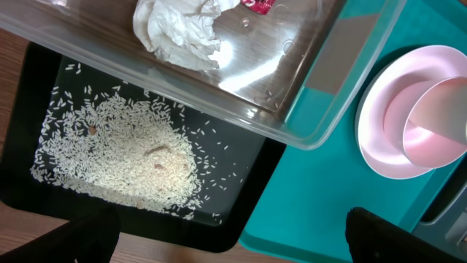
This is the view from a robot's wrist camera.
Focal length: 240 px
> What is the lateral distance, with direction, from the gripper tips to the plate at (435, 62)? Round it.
Maybe 26 cm right.
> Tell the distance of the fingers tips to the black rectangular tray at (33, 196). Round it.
Around 30 cm to the black rectangular tray at (33, 196).
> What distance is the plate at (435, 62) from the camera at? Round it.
The plate at (435, 62) sits about 31 cm away.
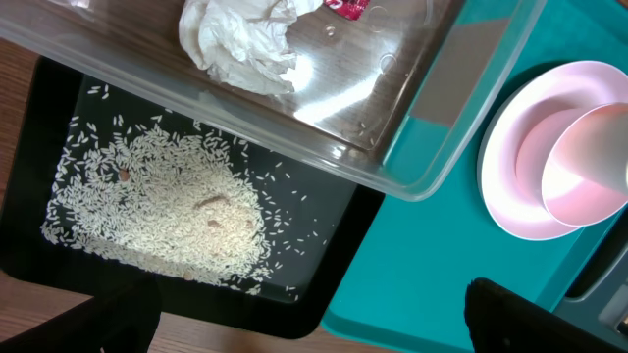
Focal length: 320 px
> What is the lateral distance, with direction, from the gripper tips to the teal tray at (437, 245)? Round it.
Maybe 13 cm right.
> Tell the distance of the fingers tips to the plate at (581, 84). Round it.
Around 36 cm to the plate at (581, 84).
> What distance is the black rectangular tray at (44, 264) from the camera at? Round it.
The black rectangular tray at (44, 264) sits about 28 cm away.
